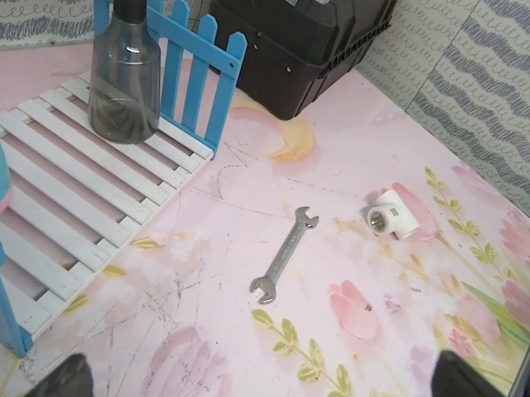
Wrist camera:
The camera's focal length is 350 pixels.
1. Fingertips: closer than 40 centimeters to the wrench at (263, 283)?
Yes
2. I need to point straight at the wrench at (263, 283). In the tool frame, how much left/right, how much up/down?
Right by 0.2 centimeters, then down by 19.0 centimeters
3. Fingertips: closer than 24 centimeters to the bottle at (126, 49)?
No
